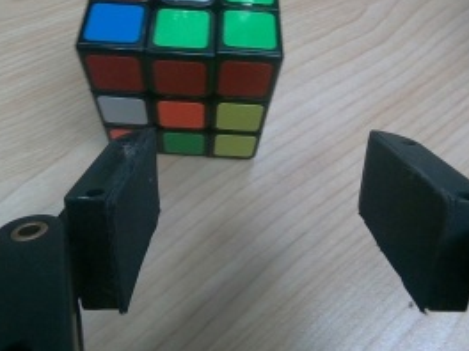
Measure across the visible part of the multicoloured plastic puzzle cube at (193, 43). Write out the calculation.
Physical size ≈ 5.4 cm
Endpoints: (79, 35), (281, 50)
Size in pixels = √((281 - 79)² + (50 - 35)²) = 203 px
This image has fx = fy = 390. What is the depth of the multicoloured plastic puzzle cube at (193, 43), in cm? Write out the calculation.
Distance = focal length · physical size / size in pixels = 390 · 5.4 / 203 = 10.4 cm
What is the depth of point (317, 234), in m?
0.139
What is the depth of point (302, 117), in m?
0.163
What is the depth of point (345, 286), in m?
0.130
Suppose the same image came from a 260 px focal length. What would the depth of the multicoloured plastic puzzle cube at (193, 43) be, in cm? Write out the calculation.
Distance = focal length · physical size / size in pixels = 260 · 5.4 / 203 = 6.9 cm
